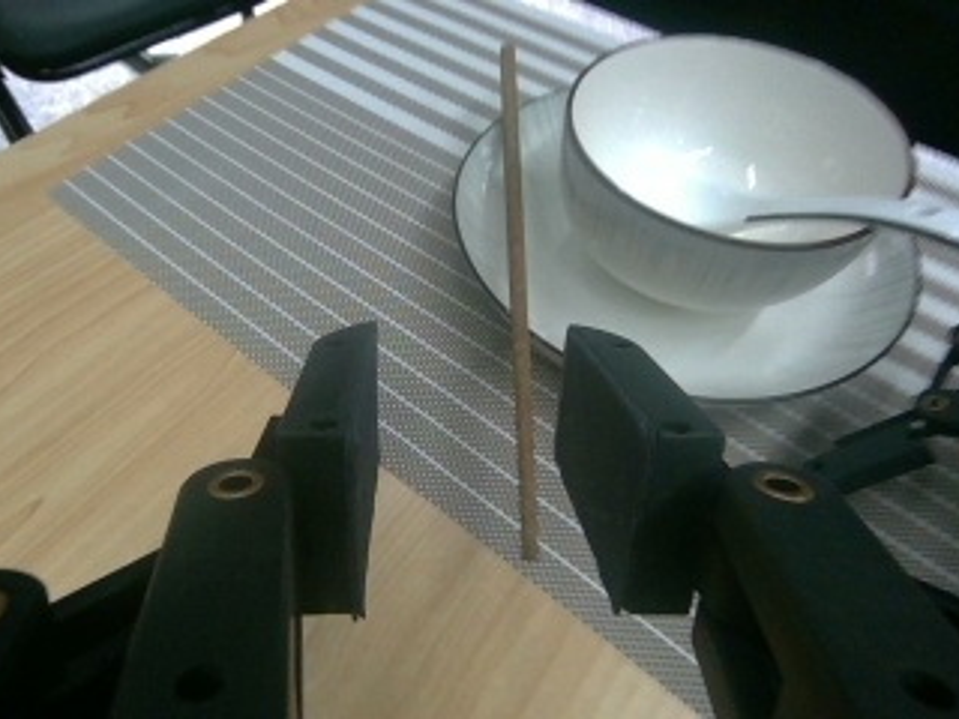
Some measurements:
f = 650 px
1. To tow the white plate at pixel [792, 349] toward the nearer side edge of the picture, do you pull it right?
yes
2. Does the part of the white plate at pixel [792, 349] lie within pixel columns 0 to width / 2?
no
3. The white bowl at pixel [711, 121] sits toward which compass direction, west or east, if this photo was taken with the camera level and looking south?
west
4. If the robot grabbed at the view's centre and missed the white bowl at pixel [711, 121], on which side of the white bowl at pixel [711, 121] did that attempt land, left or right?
left
